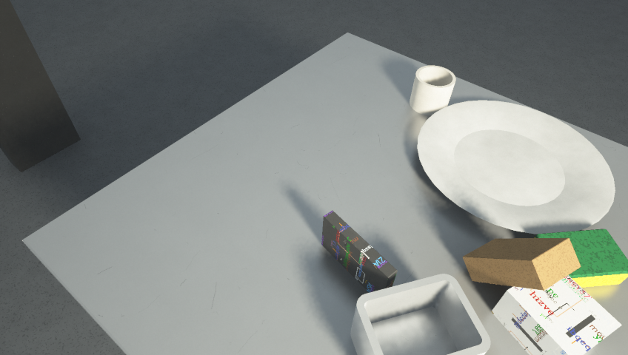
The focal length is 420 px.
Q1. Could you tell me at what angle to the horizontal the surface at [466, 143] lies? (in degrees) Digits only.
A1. 0

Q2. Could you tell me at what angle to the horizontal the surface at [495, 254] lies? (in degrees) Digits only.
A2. 52

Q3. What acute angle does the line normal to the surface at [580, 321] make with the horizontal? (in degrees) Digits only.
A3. 90

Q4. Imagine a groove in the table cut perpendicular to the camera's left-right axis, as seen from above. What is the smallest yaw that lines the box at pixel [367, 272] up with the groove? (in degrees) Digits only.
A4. 41

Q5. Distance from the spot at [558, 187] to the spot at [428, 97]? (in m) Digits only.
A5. 0.22

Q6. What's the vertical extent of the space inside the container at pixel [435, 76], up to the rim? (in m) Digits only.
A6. 0.05

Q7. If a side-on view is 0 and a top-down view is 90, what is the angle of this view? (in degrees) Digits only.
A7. 47

